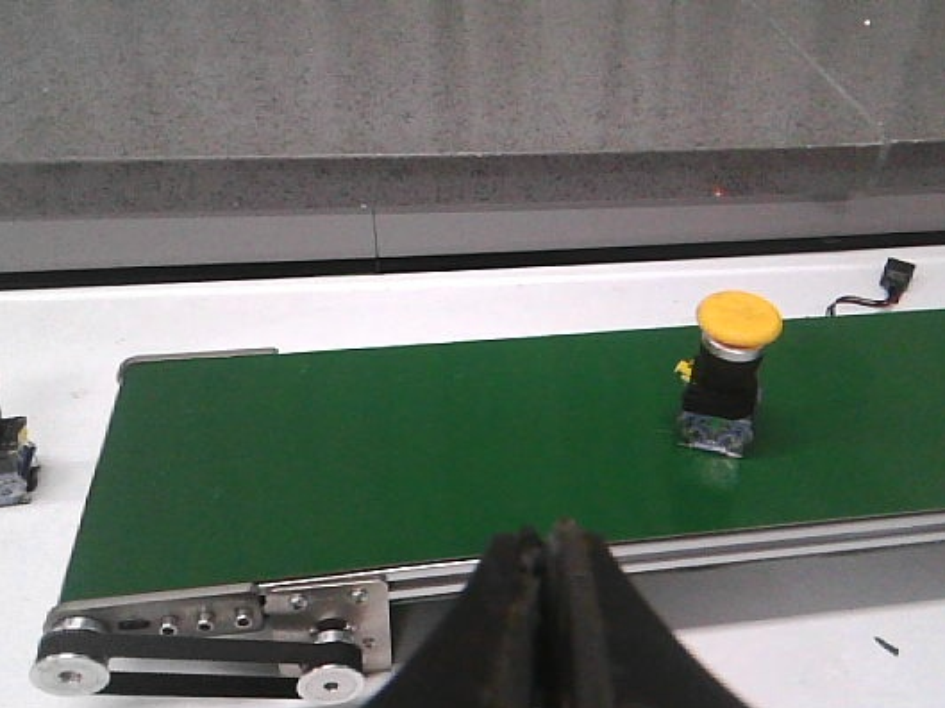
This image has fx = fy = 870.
**Suppose a fan blew on the yellow button seen at (742,320) from the side that faces away from the centre of the picture. Which way would it get pushed, left or right?**
left

**If the robot grabbed at the view's centre and missed the yellow button seen at (742,320), which way should the next attempt move, right or left?**
right

